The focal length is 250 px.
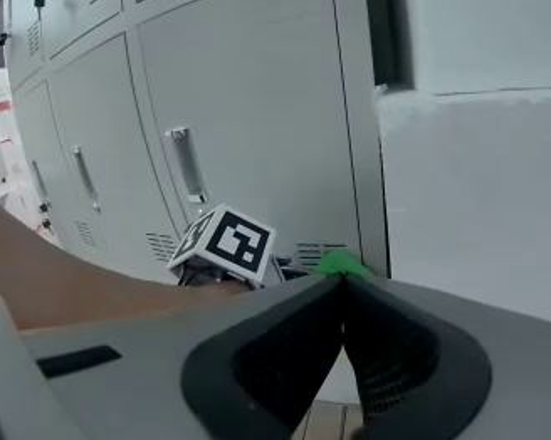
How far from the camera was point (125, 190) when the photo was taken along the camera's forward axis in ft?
1.460

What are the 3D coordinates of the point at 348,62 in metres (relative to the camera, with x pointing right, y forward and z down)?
(0.065, 0.206, -0.151)

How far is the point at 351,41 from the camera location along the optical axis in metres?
0.194

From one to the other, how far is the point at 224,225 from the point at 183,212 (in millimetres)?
180

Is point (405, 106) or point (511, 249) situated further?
point (511, 249)

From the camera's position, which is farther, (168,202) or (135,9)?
(168,202)

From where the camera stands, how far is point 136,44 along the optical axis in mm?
290

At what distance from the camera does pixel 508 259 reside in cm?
18.1

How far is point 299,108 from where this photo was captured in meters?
0.251

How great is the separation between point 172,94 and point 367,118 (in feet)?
0.817

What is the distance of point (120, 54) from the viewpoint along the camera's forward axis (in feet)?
1.016

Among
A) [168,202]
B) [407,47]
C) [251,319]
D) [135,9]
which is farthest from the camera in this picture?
[168,202]

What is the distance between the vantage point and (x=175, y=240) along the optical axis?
45.3 centimetres

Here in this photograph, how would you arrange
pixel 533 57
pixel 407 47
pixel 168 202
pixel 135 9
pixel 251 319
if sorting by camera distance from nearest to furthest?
pixel 251 319 < pixel 533 57 < pixel 407 47 < pixel 135 9 < pixel 168 202

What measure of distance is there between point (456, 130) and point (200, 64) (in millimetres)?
283

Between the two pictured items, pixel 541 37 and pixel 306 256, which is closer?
pixel 541 37

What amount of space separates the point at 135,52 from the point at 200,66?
0.120 metres

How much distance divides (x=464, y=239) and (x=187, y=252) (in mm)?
247

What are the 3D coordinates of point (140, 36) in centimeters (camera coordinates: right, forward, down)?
(-19.9, 28.2, -22.8)

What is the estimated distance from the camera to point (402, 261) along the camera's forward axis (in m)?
0.223

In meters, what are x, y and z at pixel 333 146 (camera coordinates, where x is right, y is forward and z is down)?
(0.060, 0.259, -0.077)

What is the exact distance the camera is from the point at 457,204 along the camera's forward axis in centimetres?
17.1

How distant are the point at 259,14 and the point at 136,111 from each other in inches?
9.13
